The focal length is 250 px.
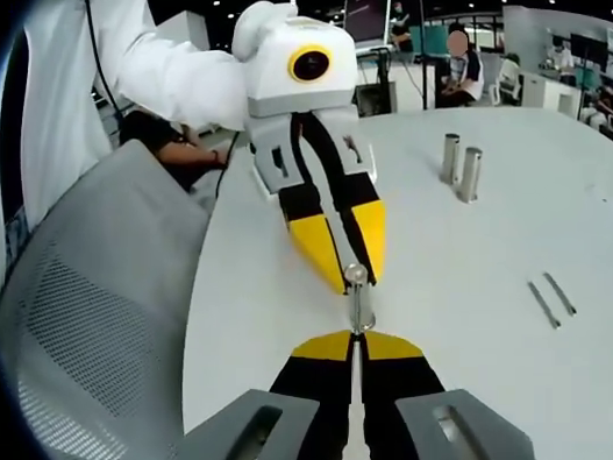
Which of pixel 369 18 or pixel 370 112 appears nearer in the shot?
pixel 369 18

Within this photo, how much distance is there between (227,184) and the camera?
1.381ft

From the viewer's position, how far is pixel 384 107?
0.827 meters

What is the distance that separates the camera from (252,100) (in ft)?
0.470

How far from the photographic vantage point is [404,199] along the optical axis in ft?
0.907

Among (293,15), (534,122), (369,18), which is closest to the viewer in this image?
(293,15)

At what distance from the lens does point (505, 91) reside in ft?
6.911

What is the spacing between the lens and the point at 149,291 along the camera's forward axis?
0.232 m

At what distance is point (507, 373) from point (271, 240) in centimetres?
25.8

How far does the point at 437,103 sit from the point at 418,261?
2345 mm

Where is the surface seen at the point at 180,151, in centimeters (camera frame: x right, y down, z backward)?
(-46.8, -27.4, -78.5)

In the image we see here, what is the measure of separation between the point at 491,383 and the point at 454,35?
2.340 metres

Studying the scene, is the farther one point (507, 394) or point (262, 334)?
point (262, 334)

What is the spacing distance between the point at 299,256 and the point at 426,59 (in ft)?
6.415

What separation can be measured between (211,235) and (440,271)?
0.894 ft

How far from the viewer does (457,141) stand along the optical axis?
24.4cm

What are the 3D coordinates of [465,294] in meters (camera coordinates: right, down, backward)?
(0.127, 0.054, -0.165)

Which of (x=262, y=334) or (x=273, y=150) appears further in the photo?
(x=262, y=334)

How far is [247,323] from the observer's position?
7.80 inches

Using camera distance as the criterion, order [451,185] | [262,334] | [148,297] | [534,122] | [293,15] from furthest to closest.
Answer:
[534,122] → [451,185] → [148,297] → [262,334] → [293,15]

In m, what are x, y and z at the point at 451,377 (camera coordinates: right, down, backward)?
(0.092, 0.101, -0.121)

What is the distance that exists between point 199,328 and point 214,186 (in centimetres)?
64.6

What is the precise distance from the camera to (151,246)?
0.257 metres
